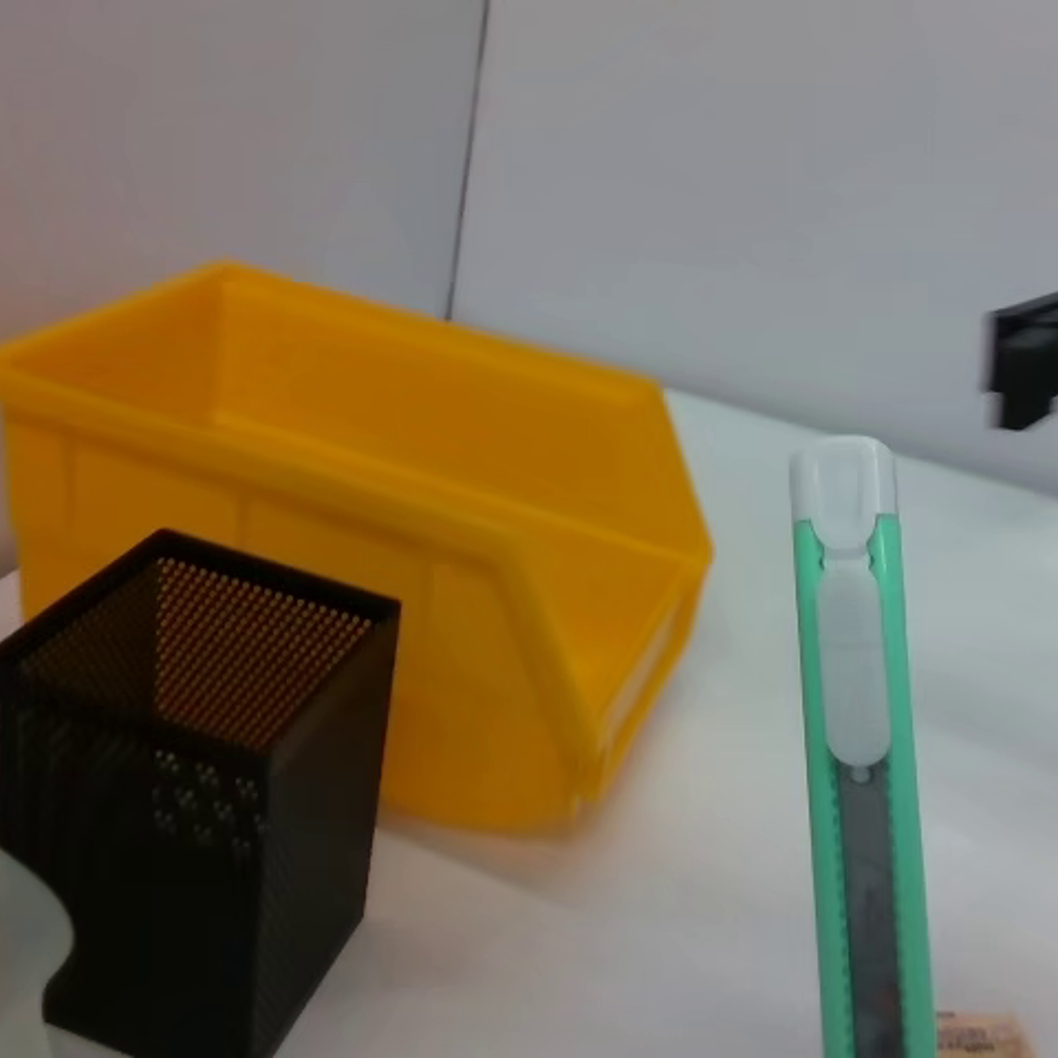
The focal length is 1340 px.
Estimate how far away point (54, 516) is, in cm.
42.7
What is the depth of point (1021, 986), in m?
0.418
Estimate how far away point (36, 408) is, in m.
0.403
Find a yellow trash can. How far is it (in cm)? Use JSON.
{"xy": [358, 549], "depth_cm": 39.1}
